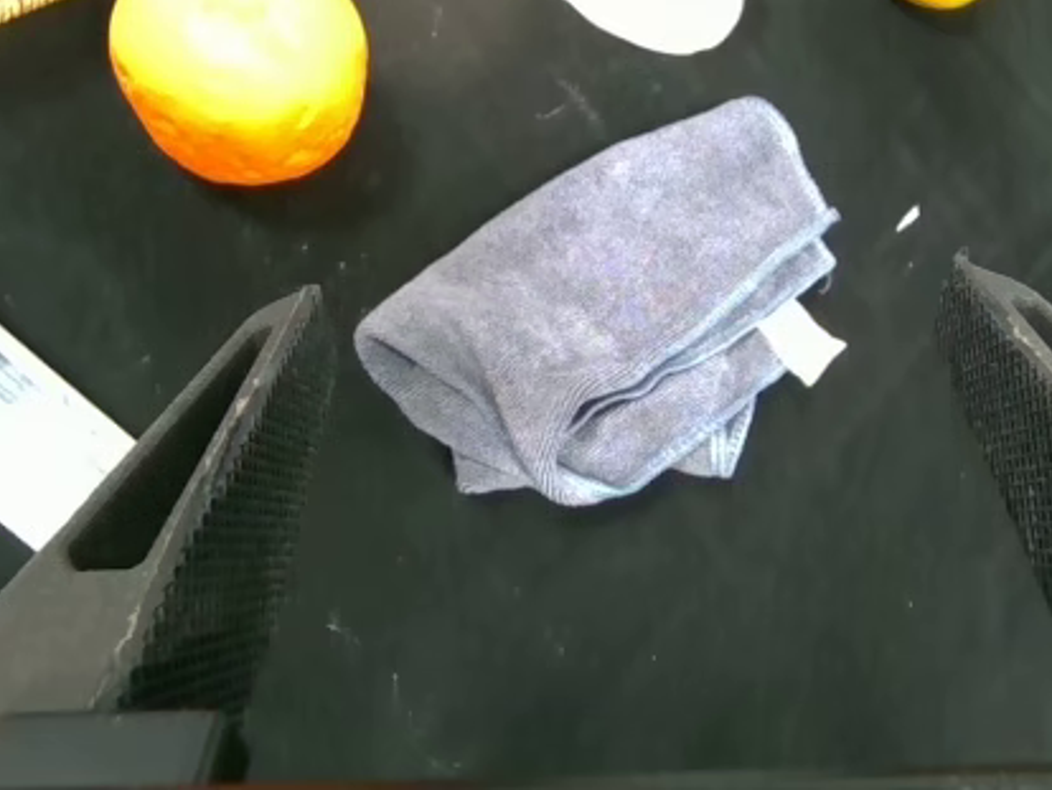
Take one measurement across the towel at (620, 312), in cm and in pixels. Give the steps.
Actual size ≈ 12.0 cm
Edges: (538, 188), (728, 474)
Apparent size = √((728 − 538)² + (474 − 188)²) = 343 px
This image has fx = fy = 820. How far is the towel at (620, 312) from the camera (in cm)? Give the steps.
Depth = focal length × actual size ÷ apparent size = 820 × 12.0 ÷ 343 = 28.7 cm
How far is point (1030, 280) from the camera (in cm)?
39.9
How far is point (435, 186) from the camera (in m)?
0.294
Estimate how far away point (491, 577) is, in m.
0.258
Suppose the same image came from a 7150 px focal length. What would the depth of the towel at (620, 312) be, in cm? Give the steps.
Depth = focal length × actual size ÷ apparent size = 7150 × 12.0 ÷ 343 = 250.1 cm
